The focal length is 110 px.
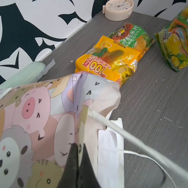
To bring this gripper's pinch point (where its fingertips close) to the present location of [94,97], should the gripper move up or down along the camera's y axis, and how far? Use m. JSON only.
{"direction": "up", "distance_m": 0.044}

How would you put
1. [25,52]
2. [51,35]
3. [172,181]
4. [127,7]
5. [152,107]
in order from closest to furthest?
[172,181], [152,107], [25,52], [51,35], [127,7]

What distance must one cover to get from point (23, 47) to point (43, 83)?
296 millimetres

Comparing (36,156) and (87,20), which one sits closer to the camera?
(36,156)

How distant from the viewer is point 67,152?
4.21 inches

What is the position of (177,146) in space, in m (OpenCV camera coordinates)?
(0.176, 0.106, 0.264)

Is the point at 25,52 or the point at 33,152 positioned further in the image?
the point at 25,52

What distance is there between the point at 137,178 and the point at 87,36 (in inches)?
18.32

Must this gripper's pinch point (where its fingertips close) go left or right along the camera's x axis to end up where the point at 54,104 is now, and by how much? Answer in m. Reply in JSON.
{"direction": "left", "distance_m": 0.037}

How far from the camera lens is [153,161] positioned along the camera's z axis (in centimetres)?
24.9

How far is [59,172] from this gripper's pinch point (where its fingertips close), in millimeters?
31

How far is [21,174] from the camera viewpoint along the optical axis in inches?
4.46

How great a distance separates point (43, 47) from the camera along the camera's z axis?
41.3 cm

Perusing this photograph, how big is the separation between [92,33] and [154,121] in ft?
1.274

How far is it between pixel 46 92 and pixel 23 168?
91 millimetres

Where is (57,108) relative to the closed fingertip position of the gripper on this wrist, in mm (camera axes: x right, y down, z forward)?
(-32, -30, 38)

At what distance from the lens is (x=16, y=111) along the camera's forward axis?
0.149m

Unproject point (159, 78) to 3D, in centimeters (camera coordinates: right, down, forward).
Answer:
(18.9, -4.5, 34.6)

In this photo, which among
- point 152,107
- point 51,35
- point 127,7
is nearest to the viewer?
point 152,107

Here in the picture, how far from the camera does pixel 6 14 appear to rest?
0.873ft

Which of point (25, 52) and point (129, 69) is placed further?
point (25, 52)

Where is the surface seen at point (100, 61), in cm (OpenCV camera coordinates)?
(1.6, -8.3, 29.0)

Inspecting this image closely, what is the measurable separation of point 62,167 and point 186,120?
0.309 metres

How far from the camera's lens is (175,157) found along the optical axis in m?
0.255

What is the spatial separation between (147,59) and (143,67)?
3.5 cm

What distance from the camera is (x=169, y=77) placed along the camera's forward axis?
34.6 cm

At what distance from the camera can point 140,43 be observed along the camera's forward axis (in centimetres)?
37.8
